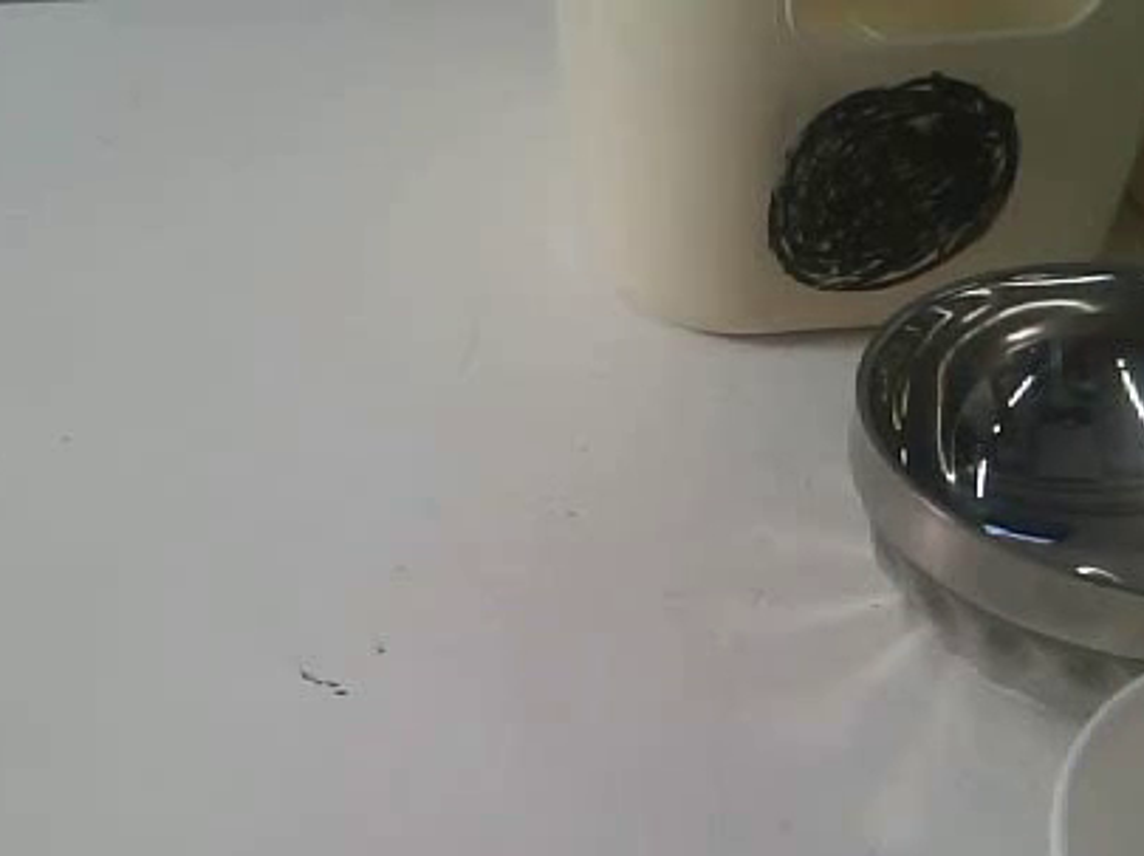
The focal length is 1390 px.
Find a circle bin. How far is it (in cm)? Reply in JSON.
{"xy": [848, 170], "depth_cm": 34.9}
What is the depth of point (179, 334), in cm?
41.5
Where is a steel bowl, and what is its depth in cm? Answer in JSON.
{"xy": [1117, 467], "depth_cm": 31.2}
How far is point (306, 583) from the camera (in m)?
0.327
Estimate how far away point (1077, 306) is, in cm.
31.4
